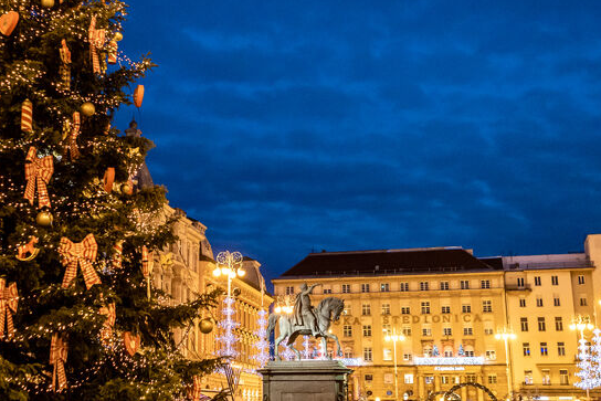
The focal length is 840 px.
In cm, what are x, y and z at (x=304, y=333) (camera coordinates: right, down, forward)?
(10, 647, 4157)

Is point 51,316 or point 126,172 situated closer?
point 51,316

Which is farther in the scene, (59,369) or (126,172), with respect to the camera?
(126,172)

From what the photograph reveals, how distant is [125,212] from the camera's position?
14934mm

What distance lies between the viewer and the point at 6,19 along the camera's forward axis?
47.1 feet

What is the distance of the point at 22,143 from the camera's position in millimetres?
14297

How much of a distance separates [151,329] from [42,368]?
2660 millimetres

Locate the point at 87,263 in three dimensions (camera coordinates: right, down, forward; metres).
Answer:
(-3.59, 1.06, 13.85)

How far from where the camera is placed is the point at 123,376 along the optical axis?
14.5 m

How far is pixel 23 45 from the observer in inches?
593

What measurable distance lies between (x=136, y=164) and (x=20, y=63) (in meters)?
2.94

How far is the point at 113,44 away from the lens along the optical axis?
642 inches

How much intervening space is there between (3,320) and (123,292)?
254cm

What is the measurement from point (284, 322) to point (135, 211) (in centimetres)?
2805

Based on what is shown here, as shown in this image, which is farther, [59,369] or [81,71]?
[81,71]

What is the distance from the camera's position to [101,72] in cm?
1587

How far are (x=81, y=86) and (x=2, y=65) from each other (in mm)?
1662

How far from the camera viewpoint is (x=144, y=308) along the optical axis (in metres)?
15.4

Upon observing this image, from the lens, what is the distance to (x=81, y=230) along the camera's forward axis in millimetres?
13962

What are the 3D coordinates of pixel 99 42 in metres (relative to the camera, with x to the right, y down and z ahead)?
(-3.81, -3.00, 15.43)

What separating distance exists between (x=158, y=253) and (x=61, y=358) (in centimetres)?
335
